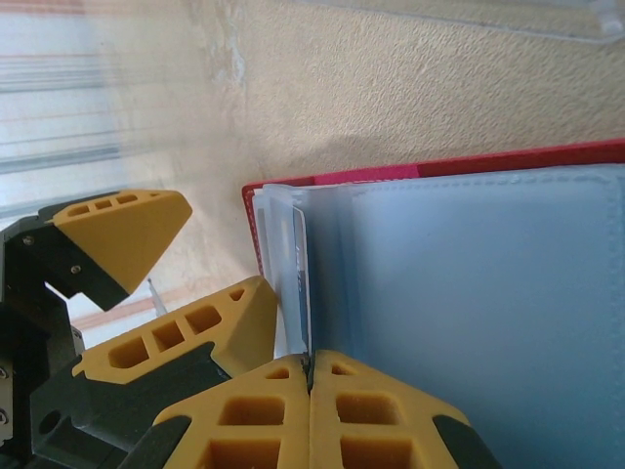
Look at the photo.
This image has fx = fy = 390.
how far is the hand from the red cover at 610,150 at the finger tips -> 73 millimetres
